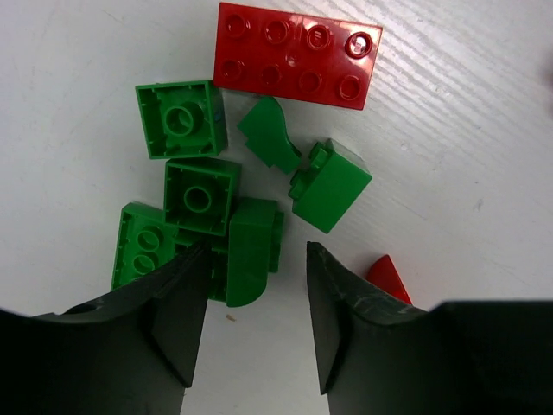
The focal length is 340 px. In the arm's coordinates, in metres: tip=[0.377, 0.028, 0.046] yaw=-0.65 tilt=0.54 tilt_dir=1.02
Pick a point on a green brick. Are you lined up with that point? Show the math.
Green brick: at (200, 185)
Going straight down, the gripper lands at: (258, 244)
Offset right in the image ≈ -0.028 m
Offset up in the image ≈ 0.024 m
Image right, in the arm's axes = (cos(yaw), sin(yaw)) = (cos(-0.65), sin(-0.65)) = (0.796, -0.605)
Image up, in the arm's axes = (-sin(yaw), cos(yaw)) = (0.605, 0.796)
Move = offset right × image right + offset up × image up = -0.028 × (0.796, -0.605) + 0.024 × (0.605, 0.796) = (-0.008, 0.036) m
New position = tip + move = (0.377, 0.028) + (-0.008, 0.036) = (0.369, 0.064) m
Distance to move = √((-0.008)² + 0.036²) = 0.037 m
Lined up (within 0.02 m)? 0.037 ≥ 0.02, so no
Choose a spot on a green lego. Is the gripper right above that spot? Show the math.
Green lego: at (181, 112)
Going straight down, the gripper lands at: (258, 244)
Offset right in the image ≈ -0.036 m
Offset up in the image ≈ 0.056 m
Image right, in the arm's axes = (cos(yaw), sin(yaw)) = (cos(-0.65), sin(-0.65)) = (0.796, -0.605)
Image up, in the arm's axes = (-sin(yaw), cos(yaw)) = (0.605, 0.796)
Move = offset right × image right + offset up × image up = -0.036 × (0.796, -0.605) + 0.056 × (0.605, 0.796) = (0.005, 0.066) m
New position = tip + move = (0.377, 0.028) + (0.005, 0.066) = (0.382, 0.094) m
Distance to move = √(0.005² + 0.066²) = 0.066 m
Lined up (within 0.02 m)? 0.066 ≥ 0.02, so no
